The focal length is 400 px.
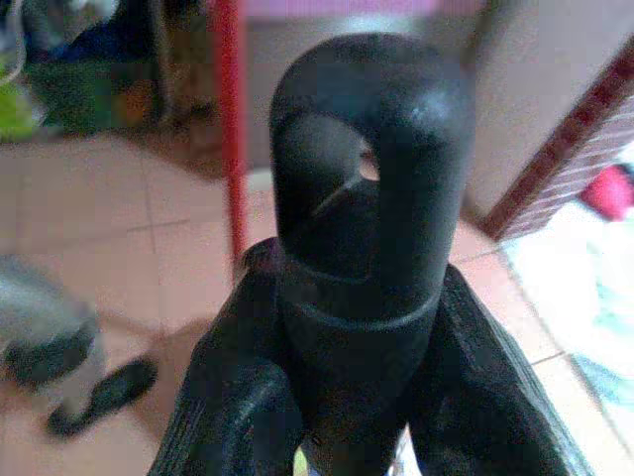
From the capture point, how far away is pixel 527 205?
3.224ft

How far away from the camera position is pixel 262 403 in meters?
0.056

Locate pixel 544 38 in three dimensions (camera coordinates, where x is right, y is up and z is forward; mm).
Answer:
(481, 415, 856)

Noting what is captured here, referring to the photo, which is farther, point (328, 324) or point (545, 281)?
point (545, 281)

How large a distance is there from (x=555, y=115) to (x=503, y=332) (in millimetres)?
978

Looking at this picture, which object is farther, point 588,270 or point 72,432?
point 588,270

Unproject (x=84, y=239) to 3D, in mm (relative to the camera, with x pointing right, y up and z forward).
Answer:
(-561, -14, 966)

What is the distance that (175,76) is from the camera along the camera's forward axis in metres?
1.025

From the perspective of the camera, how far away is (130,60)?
91.5 centimetres

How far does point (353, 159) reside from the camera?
6.5 cm

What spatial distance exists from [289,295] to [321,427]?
2.8cm

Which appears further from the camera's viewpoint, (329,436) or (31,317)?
(31,317)

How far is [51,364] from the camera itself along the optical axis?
459mm

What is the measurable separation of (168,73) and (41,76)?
0.885 feet

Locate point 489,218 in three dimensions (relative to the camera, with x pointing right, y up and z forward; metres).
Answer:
(0.474, 0.041, 1.108)

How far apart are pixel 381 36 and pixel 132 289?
0.970 meters

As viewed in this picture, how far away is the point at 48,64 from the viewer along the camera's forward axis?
2.878 feet

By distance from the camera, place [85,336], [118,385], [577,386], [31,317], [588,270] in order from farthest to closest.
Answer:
[588,270], [577,386], [118,385], [85,336], [31,317]

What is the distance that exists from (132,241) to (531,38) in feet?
3.358

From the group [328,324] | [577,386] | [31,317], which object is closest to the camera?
[328,324]

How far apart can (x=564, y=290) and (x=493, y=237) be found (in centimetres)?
21.7

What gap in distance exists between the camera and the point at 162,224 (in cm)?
101.9

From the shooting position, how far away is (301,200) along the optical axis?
0.208 feet
